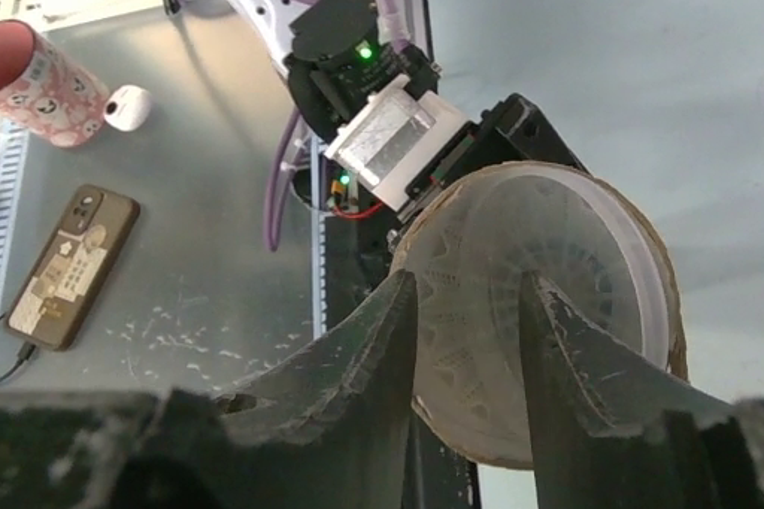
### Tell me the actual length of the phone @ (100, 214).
Approx. 6.4 inches

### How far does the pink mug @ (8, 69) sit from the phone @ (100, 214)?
Approx. 6.3 inches

